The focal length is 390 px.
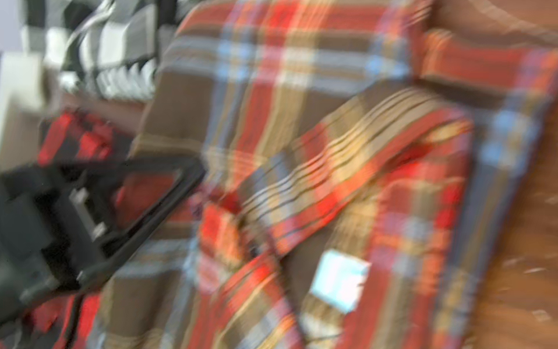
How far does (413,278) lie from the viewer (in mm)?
171

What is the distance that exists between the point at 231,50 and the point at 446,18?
0.513ft

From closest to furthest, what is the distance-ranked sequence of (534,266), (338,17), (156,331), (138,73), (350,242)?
(534,266), (350,242), (338,17), (156,331), (138,73)

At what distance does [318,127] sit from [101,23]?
11.64 inches

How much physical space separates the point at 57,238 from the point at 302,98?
15.7cm

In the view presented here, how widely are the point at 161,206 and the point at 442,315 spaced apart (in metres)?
0.185

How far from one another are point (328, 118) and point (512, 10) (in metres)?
0.116

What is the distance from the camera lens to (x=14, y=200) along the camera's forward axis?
0.233 metres

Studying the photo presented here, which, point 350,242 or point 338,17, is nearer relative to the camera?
point 350,242

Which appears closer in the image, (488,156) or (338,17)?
(488,156)

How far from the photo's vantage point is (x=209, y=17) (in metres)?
0.328

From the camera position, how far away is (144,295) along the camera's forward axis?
30.8cm

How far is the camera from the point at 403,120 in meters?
0.182

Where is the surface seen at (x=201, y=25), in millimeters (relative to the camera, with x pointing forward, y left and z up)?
(331, 57, 109)

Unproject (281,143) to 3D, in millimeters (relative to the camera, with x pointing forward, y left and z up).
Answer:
(262, -4, 19)

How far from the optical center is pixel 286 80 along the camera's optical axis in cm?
26.8

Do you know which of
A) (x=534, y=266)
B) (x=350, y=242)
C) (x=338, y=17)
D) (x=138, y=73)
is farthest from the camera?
(x=138, y=73)

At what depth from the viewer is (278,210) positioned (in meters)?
0.234

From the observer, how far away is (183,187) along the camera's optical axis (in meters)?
0.275

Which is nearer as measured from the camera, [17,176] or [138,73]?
[17,176]

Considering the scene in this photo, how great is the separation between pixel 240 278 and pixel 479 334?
0.450 ft

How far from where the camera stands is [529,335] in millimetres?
154

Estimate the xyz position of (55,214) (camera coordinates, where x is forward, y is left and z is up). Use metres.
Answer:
(0.245, 0.122, -0.022)
